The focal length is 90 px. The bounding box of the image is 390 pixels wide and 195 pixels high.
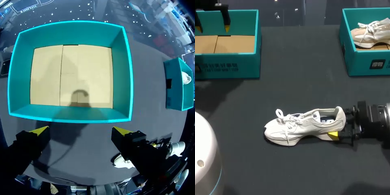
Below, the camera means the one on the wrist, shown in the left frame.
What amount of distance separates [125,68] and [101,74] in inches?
4.68

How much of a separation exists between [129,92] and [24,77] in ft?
1.219

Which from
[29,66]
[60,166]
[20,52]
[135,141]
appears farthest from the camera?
[60,166]

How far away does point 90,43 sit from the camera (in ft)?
1.002

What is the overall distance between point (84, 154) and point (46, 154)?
20.2cm

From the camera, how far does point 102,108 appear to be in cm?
32.9

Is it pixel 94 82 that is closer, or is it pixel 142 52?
pixel 94 82

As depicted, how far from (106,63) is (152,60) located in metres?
0.297

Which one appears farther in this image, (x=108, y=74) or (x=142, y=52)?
(x=142, y=52)

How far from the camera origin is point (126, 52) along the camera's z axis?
8.61 inches

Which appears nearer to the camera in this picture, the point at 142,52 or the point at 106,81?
the point at 106,81

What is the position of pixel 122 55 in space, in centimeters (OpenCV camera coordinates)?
(8.5, -13.3, 24.5)

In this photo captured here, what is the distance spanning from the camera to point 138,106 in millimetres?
383

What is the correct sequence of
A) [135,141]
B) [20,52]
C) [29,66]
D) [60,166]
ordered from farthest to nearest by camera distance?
[60,166], [29,66], [20,52], [135,141]

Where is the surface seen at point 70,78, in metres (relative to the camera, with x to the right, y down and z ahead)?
(-0.103, -0.075, 0.315)

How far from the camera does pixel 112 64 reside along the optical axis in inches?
13.42

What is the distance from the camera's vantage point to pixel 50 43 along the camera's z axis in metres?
0.265

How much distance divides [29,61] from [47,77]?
12.0 cm

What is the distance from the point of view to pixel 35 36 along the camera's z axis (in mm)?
195

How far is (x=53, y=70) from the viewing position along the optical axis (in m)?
0.299

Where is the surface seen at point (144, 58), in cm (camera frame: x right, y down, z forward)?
(26.2, -20.3, 37.8)

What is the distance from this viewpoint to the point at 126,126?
1.243 ft

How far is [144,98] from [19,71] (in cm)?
55.1
